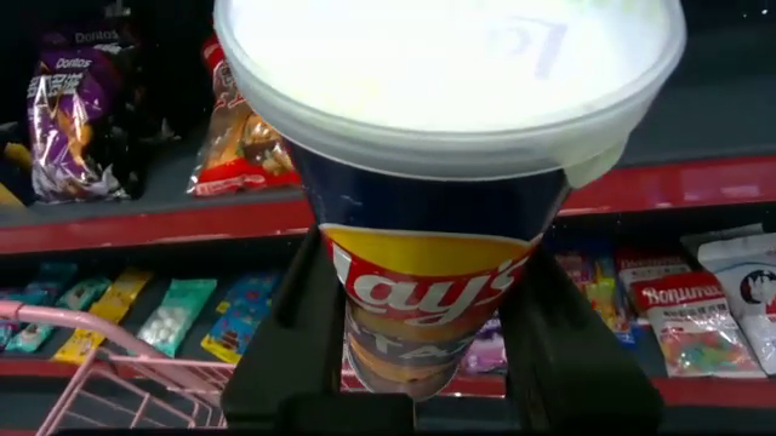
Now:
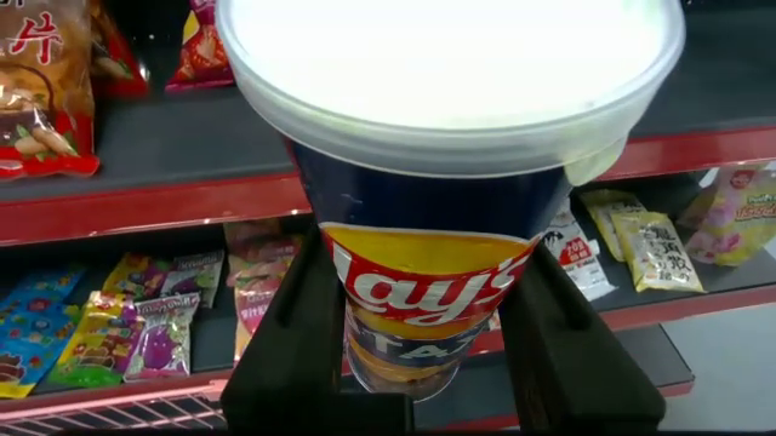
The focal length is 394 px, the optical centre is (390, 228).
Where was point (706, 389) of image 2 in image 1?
out of view
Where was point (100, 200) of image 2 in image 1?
[306, 205]
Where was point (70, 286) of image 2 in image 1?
[267, 284]
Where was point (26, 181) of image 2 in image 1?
[260, 190]
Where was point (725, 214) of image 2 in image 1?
out of view
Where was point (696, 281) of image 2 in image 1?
out of view
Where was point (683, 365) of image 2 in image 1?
out of view
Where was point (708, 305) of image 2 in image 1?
out of view
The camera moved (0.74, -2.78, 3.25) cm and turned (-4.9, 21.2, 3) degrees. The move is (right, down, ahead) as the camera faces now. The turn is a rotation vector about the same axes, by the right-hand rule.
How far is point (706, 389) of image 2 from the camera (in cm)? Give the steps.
Match in image 1: out of view, so can't triangulate
Depth ≈ 112.5 cm
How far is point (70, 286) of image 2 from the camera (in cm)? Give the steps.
Match in image 1: (267, 284)
Lens distortion: small
Without the rotation = (267, 284) rotated by (4.9, -21.2, -3) degrees = (82, 270)
Parallax in y = 270 - 286 = -16 px
Pixels from centre = 270 - 228 = 42 px
Depth = (focal length · move down - pixels from centre · move ahead) / parallax = (394 · (-2.78) - 42 · 3.25) / (-16) = (-1095.32 - 136.5) / (-16) = -1231.82 / (-16) = 77.0 cm
